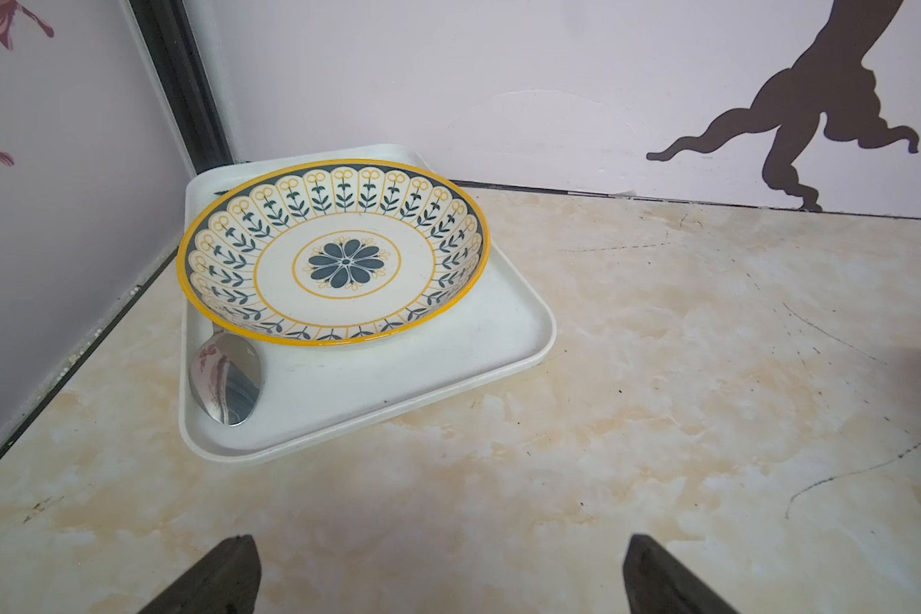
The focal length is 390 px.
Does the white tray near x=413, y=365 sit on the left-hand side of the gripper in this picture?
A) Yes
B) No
A)
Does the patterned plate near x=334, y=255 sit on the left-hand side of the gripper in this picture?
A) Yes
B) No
A)
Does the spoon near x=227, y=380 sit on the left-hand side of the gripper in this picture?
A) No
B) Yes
B)
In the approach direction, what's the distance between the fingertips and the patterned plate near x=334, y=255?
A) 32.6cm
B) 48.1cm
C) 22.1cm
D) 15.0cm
C)
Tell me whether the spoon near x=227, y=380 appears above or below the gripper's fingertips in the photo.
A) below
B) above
B)
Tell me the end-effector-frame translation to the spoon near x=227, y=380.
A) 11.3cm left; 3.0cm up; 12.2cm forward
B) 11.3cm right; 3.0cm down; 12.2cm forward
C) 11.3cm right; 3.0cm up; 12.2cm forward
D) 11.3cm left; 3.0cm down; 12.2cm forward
D)
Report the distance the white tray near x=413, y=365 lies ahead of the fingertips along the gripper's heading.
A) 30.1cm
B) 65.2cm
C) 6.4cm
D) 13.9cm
D)
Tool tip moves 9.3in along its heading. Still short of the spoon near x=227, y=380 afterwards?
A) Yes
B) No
B)
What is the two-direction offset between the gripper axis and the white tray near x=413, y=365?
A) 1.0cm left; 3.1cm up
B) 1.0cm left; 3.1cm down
B)
